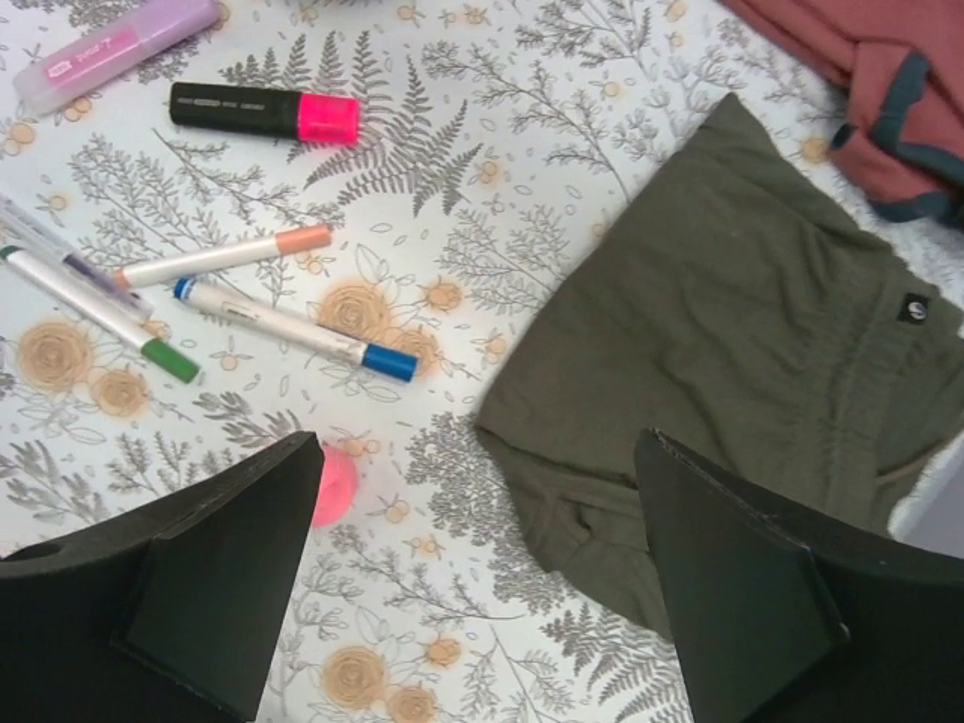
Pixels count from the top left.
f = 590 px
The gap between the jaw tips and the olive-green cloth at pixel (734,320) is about 10.5 inches.
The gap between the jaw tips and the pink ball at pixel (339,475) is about 7.8 inches.
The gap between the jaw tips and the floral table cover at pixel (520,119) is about 10.9 inches.
